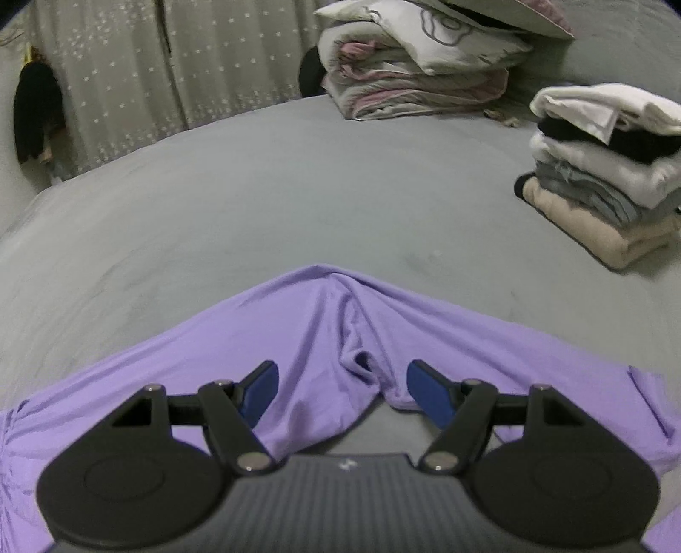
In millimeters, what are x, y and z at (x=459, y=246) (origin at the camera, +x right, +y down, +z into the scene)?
(105, -42, 285)

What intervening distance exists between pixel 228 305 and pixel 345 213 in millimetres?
170

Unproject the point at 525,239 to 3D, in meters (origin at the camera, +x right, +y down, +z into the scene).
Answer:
(0.181, -0.053, 0.286)

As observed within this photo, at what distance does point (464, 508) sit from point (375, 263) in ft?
0.80

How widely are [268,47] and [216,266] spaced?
2.19 metres

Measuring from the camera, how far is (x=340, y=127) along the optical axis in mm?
669

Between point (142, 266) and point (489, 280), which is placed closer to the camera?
point (489, 280)

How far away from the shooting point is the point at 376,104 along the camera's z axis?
27.64 inches

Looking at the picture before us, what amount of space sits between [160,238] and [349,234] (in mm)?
257

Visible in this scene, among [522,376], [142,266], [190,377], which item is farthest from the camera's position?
[142,266]

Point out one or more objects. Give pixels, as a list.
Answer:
- plain off-white wall [8,141]
- grey padded headboard [629,46]

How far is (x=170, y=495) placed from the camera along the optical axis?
44mm

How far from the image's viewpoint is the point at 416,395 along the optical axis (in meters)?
0.13

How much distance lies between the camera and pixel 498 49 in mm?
549

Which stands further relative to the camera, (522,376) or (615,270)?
(615,270)

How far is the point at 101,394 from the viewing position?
19.1 centimetres

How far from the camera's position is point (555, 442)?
56mm

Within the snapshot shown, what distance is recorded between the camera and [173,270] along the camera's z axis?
12.06 inches
